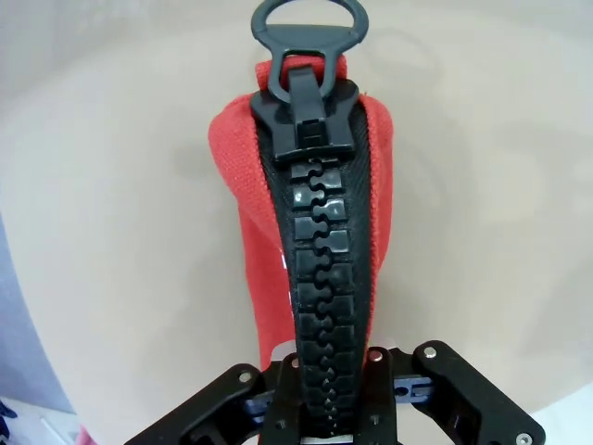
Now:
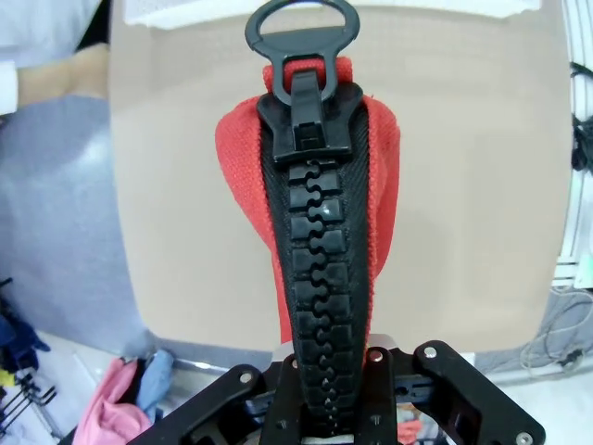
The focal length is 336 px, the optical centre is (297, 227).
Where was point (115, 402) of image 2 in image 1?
out of view
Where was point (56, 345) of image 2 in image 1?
[23, 410]
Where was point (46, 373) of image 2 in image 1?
[18, 439]
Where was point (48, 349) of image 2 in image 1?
[15, 414]
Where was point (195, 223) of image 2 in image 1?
[156, 290]
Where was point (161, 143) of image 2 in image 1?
[72, 131]
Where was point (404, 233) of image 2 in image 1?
[539, 251]
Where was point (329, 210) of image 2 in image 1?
moved
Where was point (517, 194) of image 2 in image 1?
out of view
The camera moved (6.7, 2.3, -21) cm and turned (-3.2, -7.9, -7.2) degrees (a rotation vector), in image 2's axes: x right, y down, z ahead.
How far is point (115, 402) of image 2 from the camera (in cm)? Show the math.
Same point in image 1: out of view, so can't triangulate
Depth by eye: about 125.3 cm
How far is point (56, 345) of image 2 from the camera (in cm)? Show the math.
Same point in image 1: (23, 410)
Lens distortion: too large to triangulate
Depth by eye: about 190.1 cm
